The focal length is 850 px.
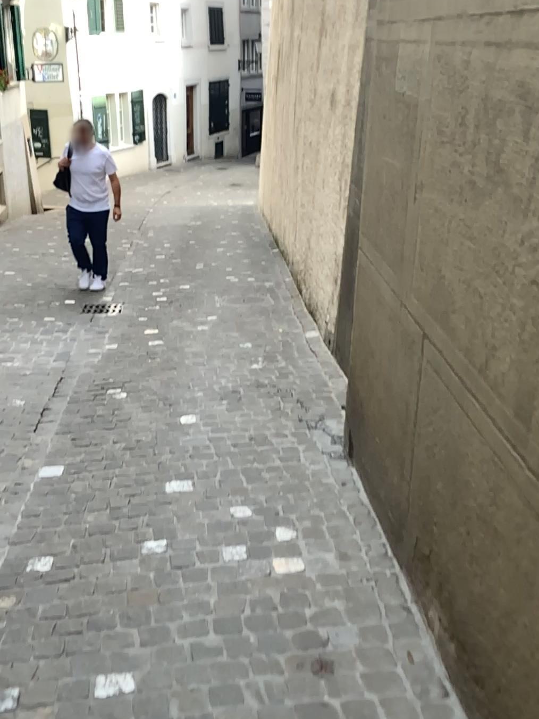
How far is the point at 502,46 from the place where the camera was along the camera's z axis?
6.23 feet

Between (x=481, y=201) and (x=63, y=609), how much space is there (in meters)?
1.77

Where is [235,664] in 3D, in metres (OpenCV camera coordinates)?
(-0.10, 0.85, 2.40)

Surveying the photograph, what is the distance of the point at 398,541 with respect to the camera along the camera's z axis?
300cm

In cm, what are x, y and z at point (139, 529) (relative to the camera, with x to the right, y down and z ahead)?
(-49, 64, 320)

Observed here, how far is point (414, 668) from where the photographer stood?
7.79 feet

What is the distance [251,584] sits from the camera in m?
2.81

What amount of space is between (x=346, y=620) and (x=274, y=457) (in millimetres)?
1285

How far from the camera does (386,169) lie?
3.12 m

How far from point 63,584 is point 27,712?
63 cm

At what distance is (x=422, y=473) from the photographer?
2.67 metres

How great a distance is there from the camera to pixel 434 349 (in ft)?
8.26

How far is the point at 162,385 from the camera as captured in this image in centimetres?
487

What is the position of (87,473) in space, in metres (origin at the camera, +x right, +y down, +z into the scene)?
(-0.80, 0.50, 3.71)

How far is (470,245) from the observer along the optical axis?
215cm
